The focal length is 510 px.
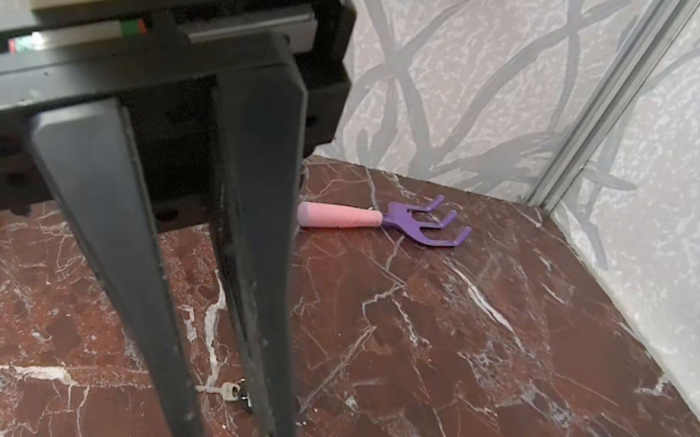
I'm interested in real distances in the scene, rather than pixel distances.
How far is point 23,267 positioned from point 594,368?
1.799 ft

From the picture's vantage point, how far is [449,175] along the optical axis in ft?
2.77

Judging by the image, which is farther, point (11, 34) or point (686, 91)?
point (686, 91)

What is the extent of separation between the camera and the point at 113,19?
0.365ft

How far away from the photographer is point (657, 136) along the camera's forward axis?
73.1cm

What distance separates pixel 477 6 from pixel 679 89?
0.25m

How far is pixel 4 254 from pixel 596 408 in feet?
1.77

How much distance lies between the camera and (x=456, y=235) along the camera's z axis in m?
0.67

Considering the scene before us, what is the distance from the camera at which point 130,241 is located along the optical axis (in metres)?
0.10

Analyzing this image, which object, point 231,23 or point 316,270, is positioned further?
point 316,270

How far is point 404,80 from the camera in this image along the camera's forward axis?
746 mm

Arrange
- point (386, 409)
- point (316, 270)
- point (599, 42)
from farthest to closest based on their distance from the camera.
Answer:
point (599, 42) > point (316, 270) > point (386, 409)

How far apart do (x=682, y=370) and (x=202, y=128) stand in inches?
26.01

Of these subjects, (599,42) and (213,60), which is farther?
(599,42)

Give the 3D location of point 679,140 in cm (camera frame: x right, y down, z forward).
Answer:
(37.5, -8.6, 70.7)

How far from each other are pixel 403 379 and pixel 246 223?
37.7 cm

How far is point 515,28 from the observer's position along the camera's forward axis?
733 millimetres

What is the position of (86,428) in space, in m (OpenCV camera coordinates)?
(-0.173, 0.129, 0.306)

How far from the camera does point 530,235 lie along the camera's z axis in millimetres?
745

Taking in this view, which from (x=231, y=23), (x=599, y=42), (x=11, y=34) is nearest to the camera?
(x=11, y=34)

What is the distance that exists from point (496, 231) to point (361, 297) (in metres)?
0.27

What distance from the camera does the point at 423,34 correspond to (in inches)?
28.17

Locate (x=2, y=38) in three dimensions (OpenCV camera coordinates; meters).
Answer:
(-0.078, -0.038, 0.103)
